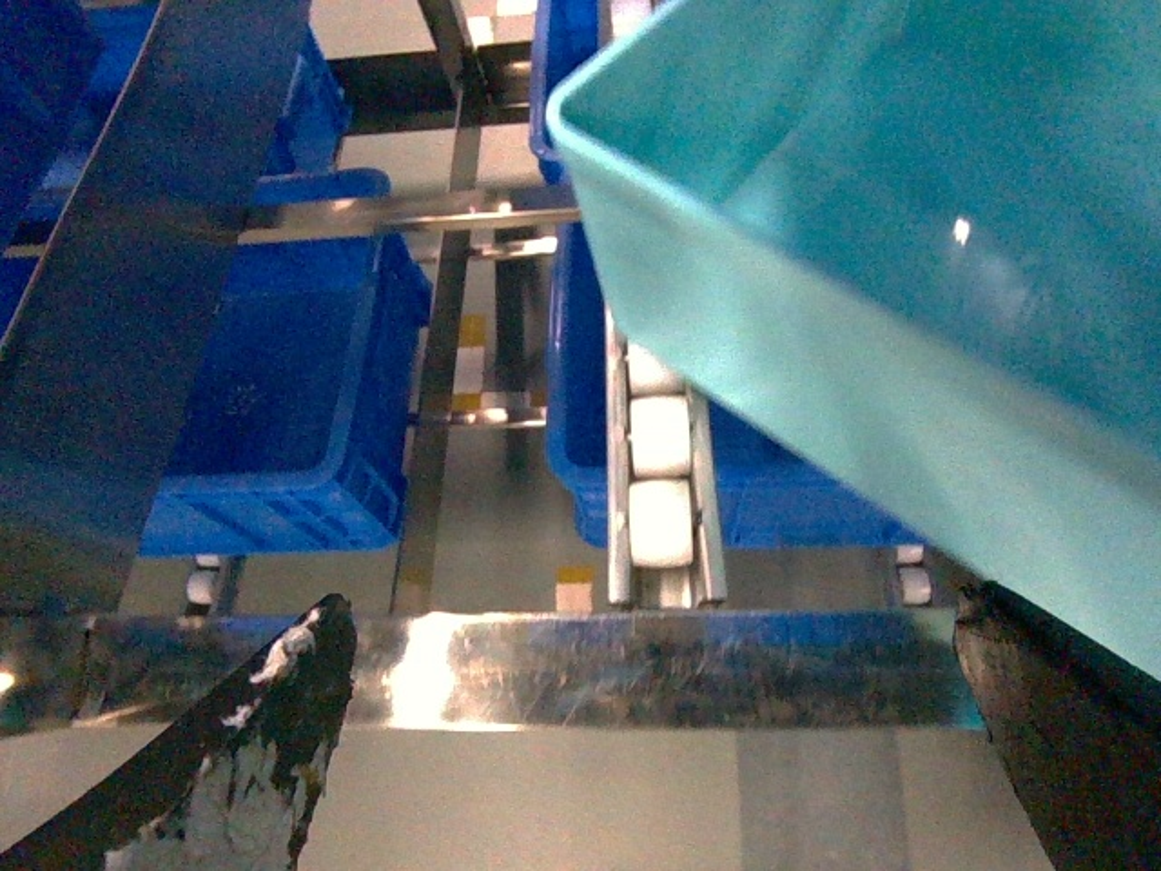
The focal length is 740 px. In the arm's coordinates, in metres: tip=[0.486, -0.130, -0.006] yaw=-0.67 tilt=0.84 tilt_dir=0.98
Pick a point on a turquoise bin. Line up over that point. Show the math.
Turquoise bin: at (764, 158)
Where the gripper would land: (669, 649)
Error right in the picture ≈ 0.056 m
Error up in the picture ≈ 0.218 m
Picture right, in the arm's axes = (cos(yaw), sin(yaw)) = (cos(-0.67), sin(-0.67)) = (0.784, -0.621)
Picture up, in the arm's axes = (-sin(yaw), cos(yaw)) = (0.621, 0.784)
Move = error right × picture right + error up × picture up = 0.056 × (0.784, -0.621) + 0.218 × (0.621, 0.784) = (0.179, 0.136) m
New position = tip + move = (0.486, -0.130) + (0.179, 0.136) = (0.665, 0.006) m
Distance to move = √(0.179² + 0.136²) = 0.225 m
Lined up before moving (within 0.02 m)? 0.225 ≥ 0.02, so no
